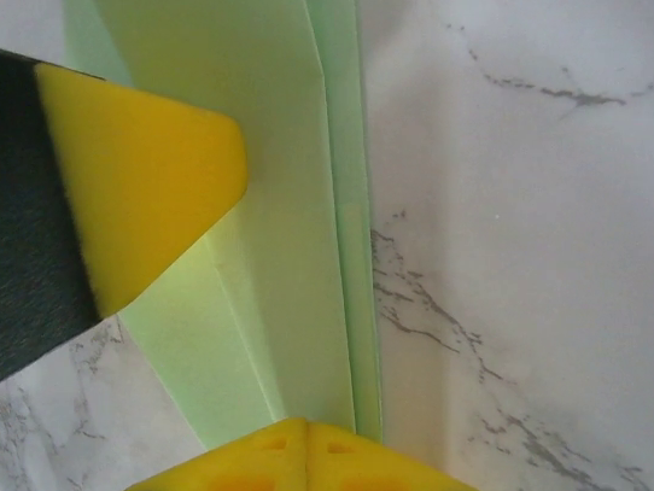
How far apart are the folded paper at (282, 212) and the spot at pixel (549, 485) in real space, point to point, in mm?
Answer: About 64 mm, straight-line.
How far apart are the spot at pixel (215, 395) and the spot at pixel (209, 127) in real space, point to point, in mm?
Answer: About 62 mm, straight-line.
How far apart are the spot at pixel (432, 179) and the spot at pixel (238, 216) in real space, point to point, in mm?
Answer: About 42 mm, straight-line.
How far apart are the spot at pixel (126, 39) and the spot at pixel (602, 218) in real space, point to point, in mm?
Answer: About 117 mm, straight-line.
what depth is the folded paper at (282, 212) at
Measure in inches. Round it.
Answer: About 4 in from the camera.
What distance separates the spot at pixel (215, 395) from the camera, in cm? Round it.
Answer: Maybe 11 cm.
